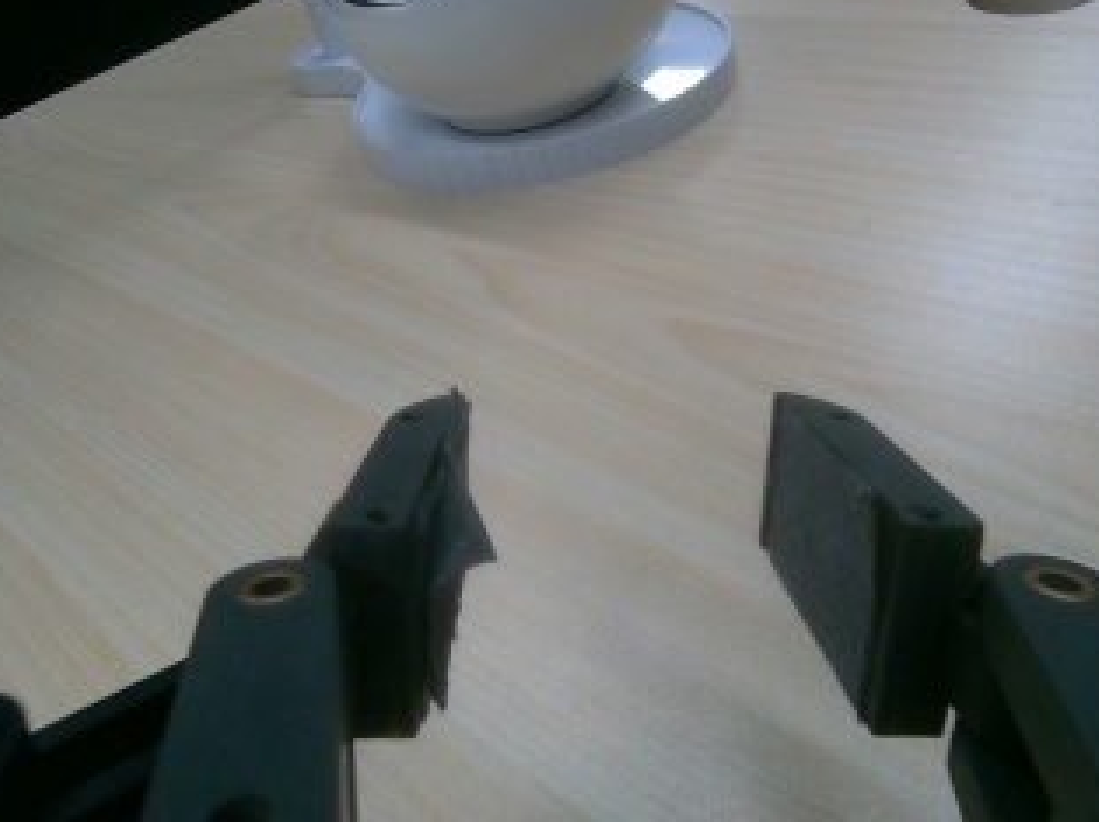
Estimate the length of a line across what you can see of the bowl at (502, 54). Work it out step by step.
Real span: about 10.0 cm
Edges: (355, 57), (635, 57)
Span in pixels = 635 - 355 = 280 px
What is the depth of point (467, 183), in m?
0.287
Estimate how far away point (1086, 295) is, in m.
0.186
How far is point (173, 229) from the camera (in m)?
0.318
